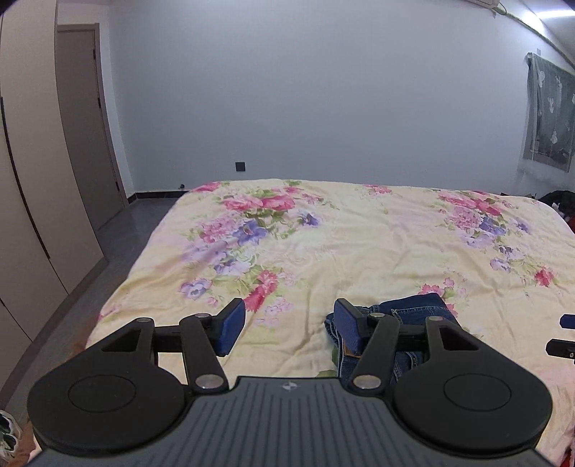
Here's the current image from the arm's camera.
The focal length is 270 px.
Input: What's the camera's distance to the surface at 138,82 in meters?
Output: About 1.93 metres
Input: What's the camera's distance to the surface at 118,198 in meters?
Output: About 2.34 metres
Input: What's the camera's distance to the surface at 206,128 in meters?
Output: About 2.10 metres
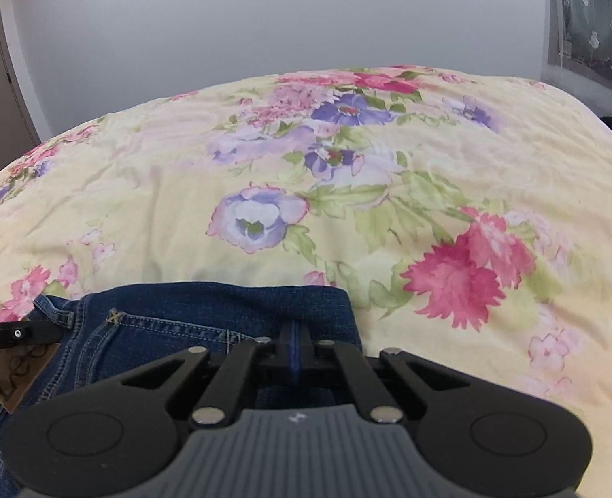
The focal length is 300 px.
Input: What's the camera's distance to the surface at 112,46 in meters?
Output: About 1.30 metres
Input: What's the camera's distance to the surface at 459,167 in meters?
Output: About 0.25 metres
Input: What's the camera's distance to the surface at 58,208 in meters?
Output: About 0.31 metres
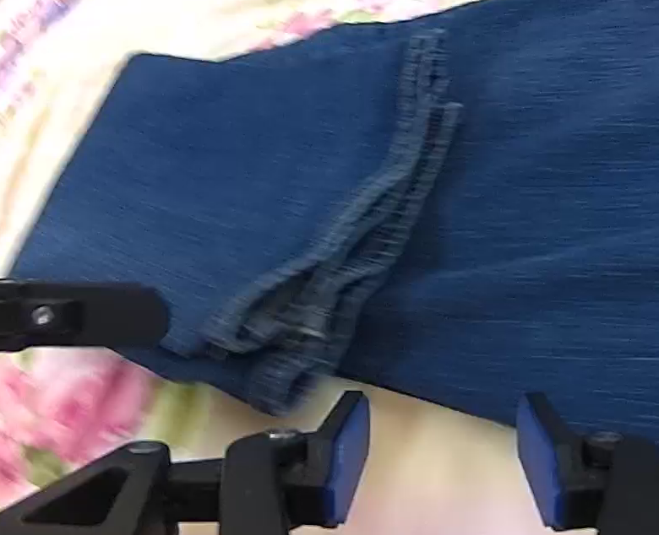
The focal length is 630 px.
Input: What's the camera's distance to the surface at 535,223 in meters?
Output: About 0.25 metres
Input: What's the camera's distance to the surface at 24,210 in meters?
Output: About 0.50 metres
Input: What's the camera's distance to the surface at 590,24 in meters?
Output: About 0.28 metres
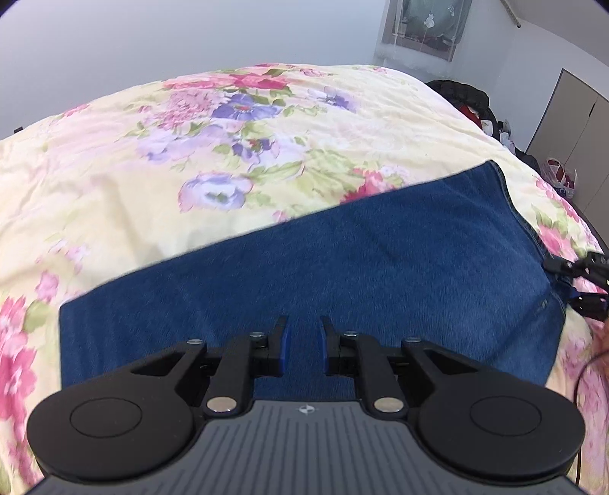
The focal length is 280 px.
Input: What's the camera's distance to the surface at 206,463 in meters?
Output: About 0.04 metres
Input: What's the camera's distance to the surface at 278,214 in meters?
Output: About 0.27 metres
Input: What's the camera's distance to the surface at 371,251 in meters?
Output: About 0.25 metres
